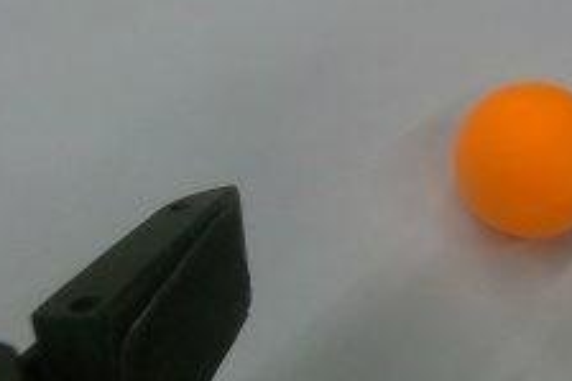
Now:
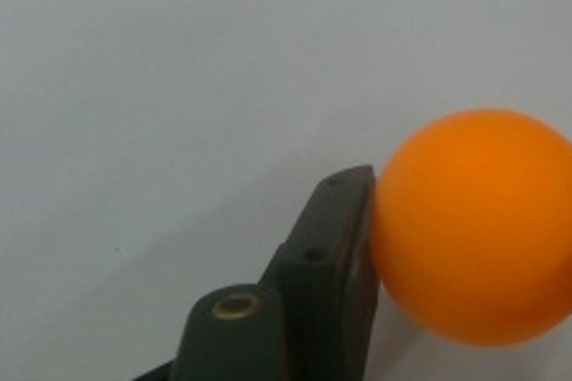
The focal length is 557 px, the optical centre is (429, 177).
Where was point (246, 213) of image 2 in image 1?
[361, 204]
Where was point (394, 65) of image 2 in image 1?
[490, 86]
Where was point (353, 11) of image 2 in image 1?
[454, 40]
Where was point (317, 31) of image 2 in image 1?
[423, 56]
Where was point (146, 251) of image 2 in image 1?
[278, 231]
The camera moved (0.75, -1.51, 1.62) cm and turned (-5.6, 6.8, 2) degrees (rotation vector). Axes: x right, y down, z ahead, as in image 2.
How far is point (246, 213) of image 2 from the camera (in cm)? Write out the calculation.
In image 1: (361, 204)
Lens distortion: small
Without the rotation = (361, 204) rotated by (5.6, -6.8, -2) degrees = (293, 153)
Disparity in y = 153 - 213 = -60 px
Pixels from centre = 153 - 177 = -24 px
Depth = (focal length * move down - pixels from centre * move ahead) / disparity = (557 * (-1.51) - (-24) * 1.62) / (-60) = (-841.07 - (-38.88)) / (-60) = -802.19 / (-60) = 13.4 cm
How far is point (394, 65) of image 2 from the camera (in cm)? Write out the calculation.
In image 1: (490, 86)
Lens distortion: small
Without the rotation = (490, 86) rotated by (5.6, -6.8, -2) degrees = (420, 29)
Disparity in y = 29 - 65 = -36 px
Pixels from centre = 29 - 177 = -148 px
Depth = (focal length * move down - pixels from centre * move ahead) / disparity = (557 * (-1.51) - (-148) * 1.62) / (-36) = (-841.07 - (-239.76)) / (-36) = -601.31 / (-36) = 16.7 cm
